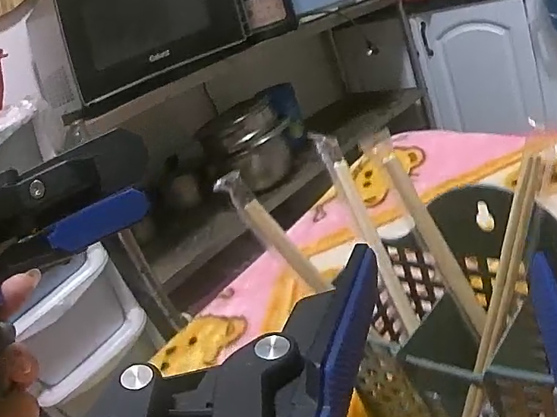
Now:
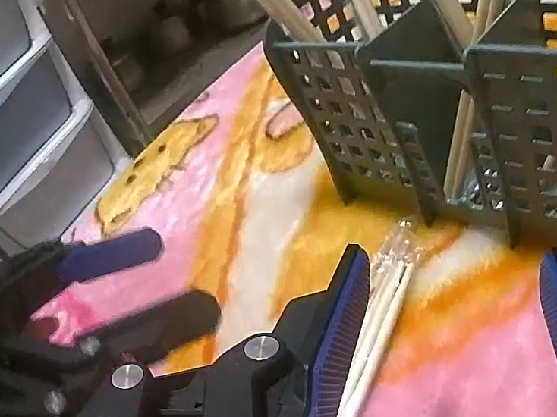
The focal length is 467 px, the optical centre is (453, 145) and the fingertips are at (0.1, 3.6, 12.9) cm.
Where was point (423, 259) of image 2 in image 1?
out of view
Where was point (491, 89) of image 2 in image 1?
[500, 389]
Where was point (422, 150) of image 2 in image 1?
[442, 407]
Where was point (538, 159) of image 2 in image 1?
[533, 416]
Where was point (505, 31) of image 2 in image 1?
[512, 350]
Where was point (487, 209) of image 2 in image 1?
out of view
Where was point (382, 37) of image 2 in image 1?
[415, 337]
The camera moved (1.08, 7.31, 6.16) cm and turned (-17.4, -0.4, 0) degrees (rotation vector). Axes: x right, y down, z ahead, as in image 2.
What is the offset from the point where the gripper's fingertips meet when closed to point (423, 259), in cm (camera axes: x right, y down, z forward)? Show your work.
Same point in image 1: out of view, so can't triangulate
Estimated depth ≈ 22.7 cm
Right of the camera ≈ -1.5 cm
Down from the camera ≈ 5.7 cm
From the fingertips = (right, down, depth) - fingertips = (-1.5, 5.7, 22.7) - (0.1, 3.6, 12.9) = (-1.6, 2.1, 9.8) cm
Between the fingers? no
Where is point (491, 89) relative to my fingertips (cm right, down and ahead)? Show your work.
Same point in image 1: (500, 389)
Lens distortion: too large to triangulate
Estimated depth ≈ 16.6 cm
Right of the camera = (x - centre x) × depth / focal length = (491 - 453) × 16.6 / 467 = 1.4 cm
Down from the camera = (y - centre y) × depth / focal length = (89 - 145) × 16.6 / 467 = -2.0 cm
From the fingertips = (right, down, depth) - fingertips = (1.4, -2.0, 16.6) - (0.1, 3.6, 12.9) = (1.3, -5.6, 3.7) cm
Between the fingers? no
